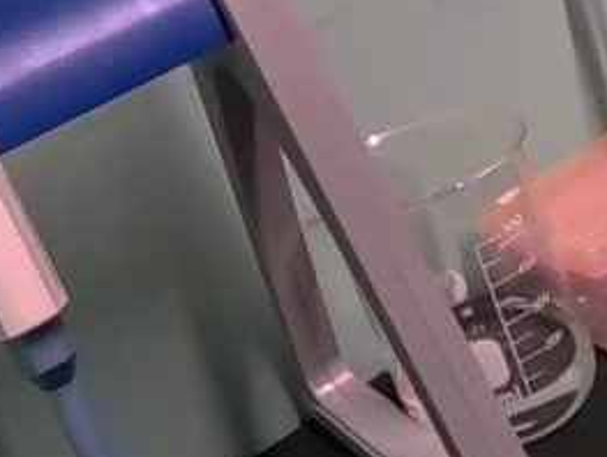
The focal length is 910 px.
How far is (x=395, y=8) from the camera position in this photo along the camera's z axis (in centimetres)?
46.5

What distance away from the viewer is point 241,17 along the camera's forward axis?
0.28 meters

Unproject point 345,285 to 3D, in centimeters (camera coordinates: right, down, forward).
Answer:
(2.1, 2.9, 49.6)

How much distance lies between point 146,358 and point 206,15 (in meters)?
0.23

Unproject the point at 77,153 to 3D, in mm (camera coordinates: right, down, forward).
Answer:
(-105, -35, 418)

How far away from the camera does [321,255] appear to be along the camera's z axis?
0.49 metres

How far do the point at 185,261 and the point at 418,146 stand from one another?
129mm

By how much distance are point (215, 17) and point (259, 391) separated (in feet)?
0.83

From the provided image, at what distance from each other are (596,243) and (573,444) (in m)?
0.09

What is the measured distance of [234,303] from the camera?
18.55 inches

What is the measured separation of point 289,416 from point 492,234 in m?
0.18

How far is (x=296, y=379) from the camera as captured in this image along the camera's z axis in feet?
1.60

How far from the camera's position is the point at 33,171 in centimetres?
41.2

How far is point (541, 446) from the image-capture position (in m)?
0.40

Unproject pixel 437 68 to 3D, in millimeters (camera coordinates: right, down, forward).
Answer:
(71, -86, 486)

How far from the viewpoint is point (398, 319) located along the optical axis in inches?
11.90

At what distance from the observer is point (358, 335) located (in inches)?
19.45
